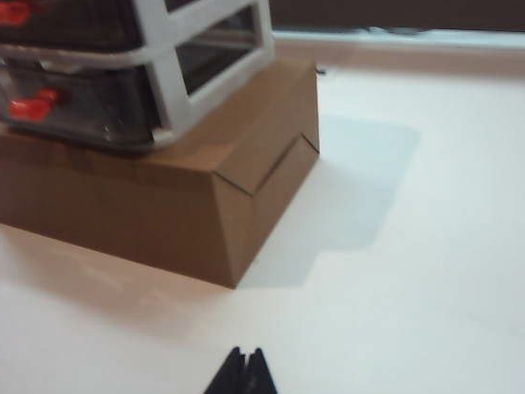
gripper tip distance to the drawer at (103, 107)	183 mm
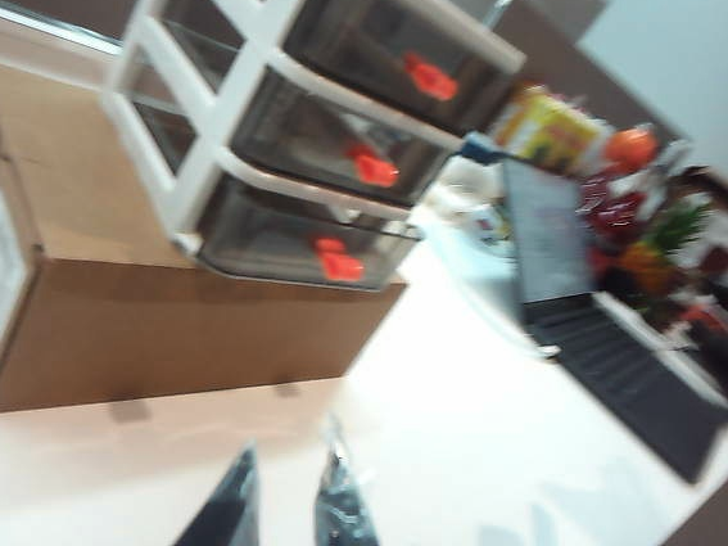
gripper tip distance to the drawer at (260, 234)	197 mm
